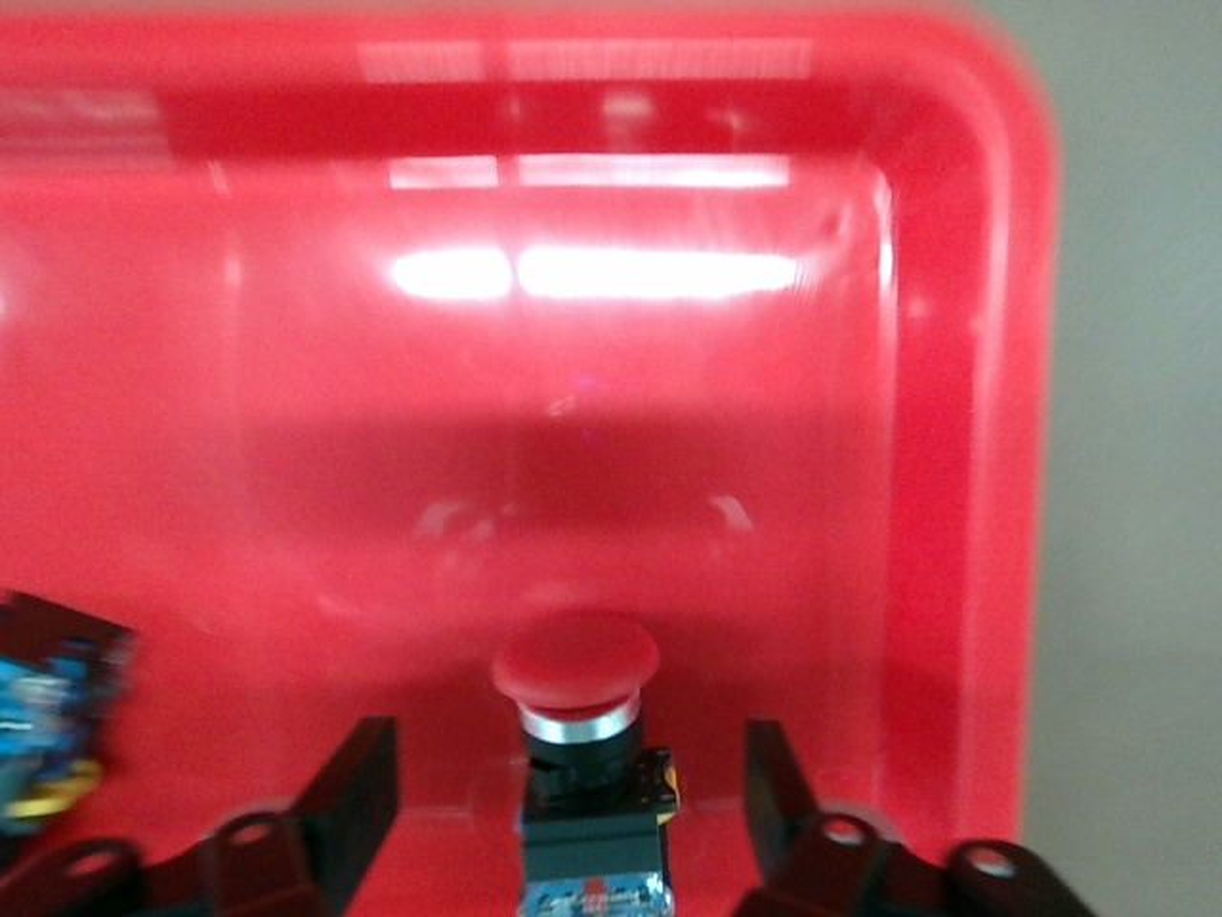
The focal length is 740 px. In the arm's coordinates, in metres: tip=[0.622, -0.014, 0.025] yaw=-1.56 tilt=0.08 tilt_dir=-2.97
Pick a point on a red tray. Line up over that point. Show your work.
Red tray: pixel (422, 333)
Where the gripper would land: (570, 746)
Offset right in the image ≈ -0.035 m
Offset up in the image ≈ 0.092 m
Image right, in the arm's axes = (cos(yaw), sin(yaw)) = (cos(-1.56), sin(-1.56)) = (0.011, -1.000)
Image up, in the arm's axes = (-sin(yaw), cos(yaw)) = (1.000, 0.011)
Move = offset right · image right + offset up · image up = -0.035 · (0.011, -1.000) + 0.092 · (1.000, 0.011) = (0.092, 0.036) m
Goal = tip + move = (0.622, -0.014) + (0.092, 0.036) = (0.714, 0.022) m
Length of the move = √(0.092² + 0.036²) = 0.099 m
Lined up already (within 0.02 m)? 0.099 ≥ 0.02, so no
